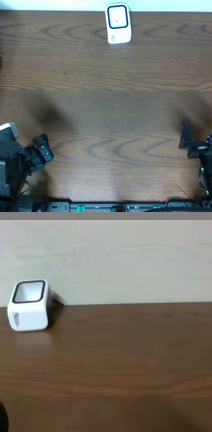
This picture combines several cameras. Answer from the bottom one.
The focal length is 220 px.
Operator: lateral offset of the scanner at [29, 304] from the gripper fingers? No need to be exact. Tell me briefly.
Robot: It's 18cm left.
Operator: Find the depth of the scanner at [29, 304]. No need to be exact. Tell me briefly.
Robot: I'd estimate 46cm.
